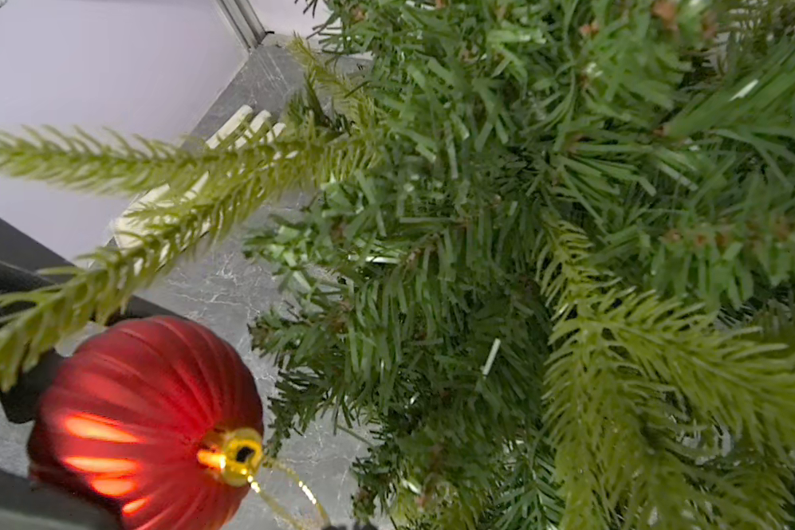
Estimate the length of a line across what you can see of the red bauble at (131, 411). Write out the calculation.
Real size ≈ 5.1 cm
Edges: (73, 354), (234, 512)
Size in pixels = √((234 - 73)² + (512 - 354)²) = 226 px
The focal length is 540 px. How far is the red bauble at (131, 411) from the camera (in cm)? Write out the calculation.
Distance from the camera = focal length × real size / size in pixels = 540 × 5.1 / 226 = 12.2 cm
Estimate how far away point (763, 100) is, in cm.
13.1
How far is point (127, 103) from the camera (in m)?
0.727
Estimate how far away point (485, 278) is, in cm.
16.5
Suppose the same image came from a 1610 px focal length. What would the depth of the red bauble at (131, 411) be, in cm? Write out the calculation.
Distance from the camera = focal length × real size / size in pixels = 1610 × 5.1 / 226 = 36.3 cm
